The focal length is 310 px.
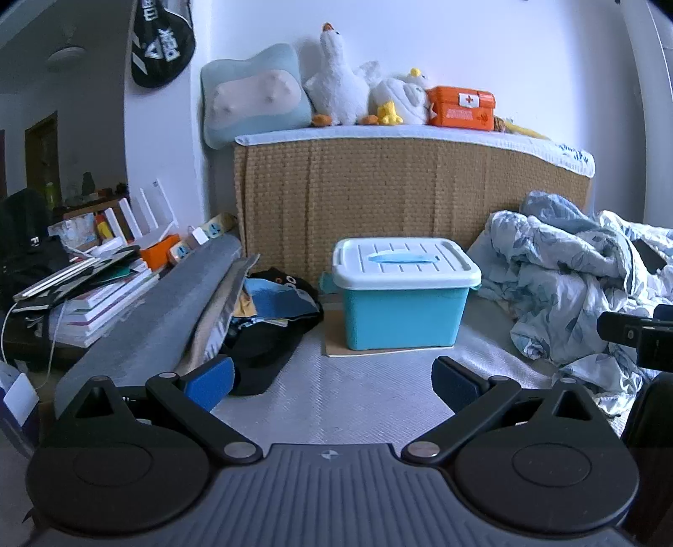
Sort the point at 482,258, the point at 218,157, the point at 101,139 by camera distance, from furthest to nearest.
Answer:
1. the point at 101,139
2. the point at 218,157
3. the point at 482,258

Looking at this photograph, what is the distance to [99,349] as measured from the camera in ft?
0.991

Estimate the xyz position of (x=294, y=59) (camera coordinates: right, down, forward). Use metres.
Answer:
(-0.113, -0.648, 0.748)

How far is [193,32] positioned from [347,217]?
713 millimetres

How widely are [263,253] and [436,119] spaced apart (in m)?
0.607

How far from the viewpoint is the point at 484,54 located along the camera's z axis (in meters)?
0.747

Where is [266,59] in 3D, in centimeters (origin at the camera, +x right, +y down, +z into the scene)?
(-19.3, -64.1, 72.5)

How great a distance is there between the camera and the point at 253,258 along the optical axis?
2.284 feet

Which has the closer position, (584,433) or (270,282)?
(584,433)

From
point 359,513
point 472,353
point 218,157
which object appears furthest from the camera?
point 218,157

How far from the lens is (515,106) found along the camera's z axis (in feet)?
2.686

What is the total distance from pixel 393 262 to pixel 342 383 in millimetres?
228

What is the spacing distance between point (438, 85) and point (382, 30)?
26.5cm

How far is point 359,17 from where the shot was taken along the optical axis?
27.93 inches

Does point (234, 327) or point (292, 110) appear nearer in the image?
point (234, 327)

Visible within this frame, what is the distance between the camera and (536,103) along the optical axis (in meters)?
0.807

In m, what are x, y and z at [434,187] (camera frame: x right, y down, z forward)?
(0.266, -0.247, 0.773)

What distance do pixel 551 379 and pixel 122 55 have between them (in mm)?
3094

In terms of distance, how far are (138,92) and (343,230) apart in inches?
29.54

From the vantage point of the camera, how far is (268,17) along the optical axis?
709 mm

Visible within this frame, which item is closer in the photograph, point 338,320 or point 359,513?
point 359,513

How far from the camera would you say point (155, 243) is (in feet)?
2.230

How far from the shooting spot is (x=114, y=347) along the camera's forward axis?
0.310 meters
